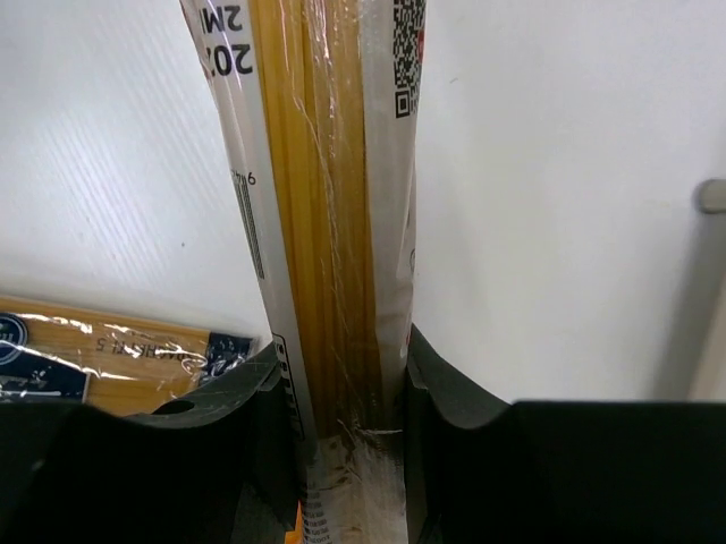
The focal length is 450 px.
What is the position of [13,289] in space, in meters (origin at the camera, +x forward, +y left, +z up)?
(0.288, 0.236, -0.014)

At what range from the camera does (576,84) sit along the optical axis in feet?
0.987

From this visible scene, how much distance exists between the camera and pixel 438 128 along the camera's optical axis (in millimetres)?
297

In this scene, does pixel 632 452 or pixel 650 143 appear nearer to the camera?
pixel 632 452

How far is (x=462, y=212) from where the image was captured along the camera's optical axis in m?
0.308

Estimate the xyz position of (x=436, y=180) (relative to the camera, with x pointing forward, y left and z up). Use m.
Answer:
(0.302, -0.043, 0.060)

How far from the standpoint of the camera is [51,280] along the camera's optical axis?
0.289 m

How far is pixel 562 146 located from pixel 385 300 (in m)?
0.267

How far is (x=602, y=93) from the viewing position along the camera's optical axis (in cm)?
30.4

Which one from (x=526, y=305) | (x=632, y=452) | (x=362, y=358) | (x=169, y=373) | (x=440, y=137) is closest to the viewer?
(x=632, y=452)

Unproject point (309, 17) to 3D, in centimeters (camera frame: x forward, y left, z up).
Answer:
(6.9, 1.0, 4.0)

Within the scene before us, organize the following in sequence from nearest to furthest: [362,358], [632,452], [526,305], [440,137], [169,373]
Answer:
[632,452] < [362,358] < [169,373] < [440,137] < [526,305]

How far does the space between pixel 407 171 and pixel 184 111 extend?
0.247 meters

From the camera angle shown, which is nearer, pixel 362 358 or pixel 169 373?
pixel 362 358

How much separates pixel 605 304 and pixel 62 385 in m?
0.364

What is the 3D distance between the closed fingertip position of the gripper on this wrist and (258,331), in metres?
0.176

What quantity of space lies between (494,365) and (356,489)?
9.40 inches

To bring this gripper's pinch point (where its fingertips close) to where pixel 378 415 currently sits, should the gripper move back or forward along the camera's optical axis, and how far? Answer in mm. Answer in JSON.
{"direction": "back", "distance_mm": 48}

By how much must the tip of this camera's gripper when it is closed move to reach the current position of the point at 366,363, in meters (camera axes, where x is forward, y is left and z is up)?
(-0.053, -0.005, -0.001)

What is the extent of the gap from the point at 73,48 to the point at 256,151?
276 millimetres

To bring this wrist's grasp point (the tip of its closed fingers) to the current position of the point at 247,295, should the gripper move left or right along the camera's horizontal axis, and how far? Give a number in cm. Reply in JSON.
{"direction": "left", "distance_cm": 7.9}

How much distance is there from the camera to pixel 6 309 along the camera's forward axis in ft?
0.847

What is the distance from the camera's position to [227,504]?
0.061 metres

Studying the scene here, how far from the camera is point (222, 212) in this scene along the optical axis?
293 millimetres

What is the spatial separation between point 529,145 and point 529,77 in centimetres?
4.5

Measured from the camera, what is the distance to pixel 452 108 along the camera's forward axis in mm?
296

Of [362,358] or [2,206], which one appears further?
[2,206]
